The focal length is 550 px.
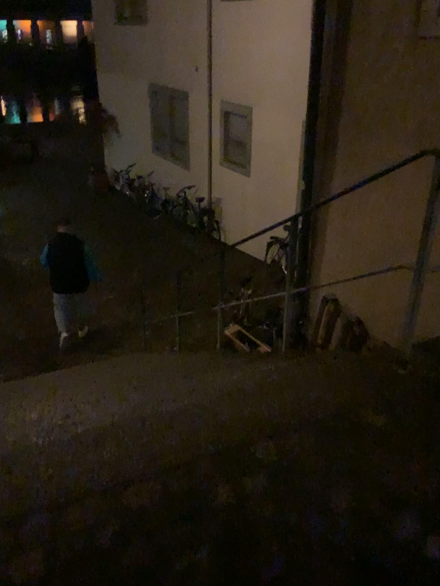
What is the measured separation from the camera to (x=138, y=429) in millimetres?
1915

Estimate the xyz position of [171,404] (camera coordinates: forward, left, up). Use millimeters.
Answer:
(2148, 188, -434)

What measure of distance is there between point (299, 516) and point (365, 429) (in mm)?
485

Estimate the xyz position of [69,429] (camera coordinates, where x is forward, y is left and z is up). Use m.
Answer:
(1.95, 0.53, -0.48)

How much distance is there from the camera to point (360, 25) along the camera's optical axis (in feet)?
13.5

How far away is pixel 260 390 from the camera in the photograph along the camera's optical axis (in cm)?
226

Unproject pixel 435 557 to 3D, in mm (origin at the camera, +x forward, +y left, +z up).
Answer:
(1452, -575, -708)

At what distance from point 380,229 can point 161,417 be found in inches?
115

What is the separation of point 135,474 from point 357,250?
3.37m

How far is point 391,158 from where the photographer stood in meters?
4.04

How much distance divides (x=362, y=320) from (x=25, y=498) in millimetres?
3604

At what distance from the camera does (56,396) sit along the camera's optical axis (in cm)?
368

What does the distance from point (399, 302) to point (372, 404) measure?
2.34m

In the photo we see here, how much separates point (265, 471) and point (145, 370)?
206 cm

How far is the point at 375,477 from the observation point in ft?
5.65

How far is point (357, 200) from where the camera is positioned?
450 cm

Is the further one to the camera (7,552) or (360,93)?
(360,93)

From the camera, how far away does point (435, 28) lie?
3.53 meters

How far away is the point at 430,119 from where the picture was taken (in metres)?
3.68
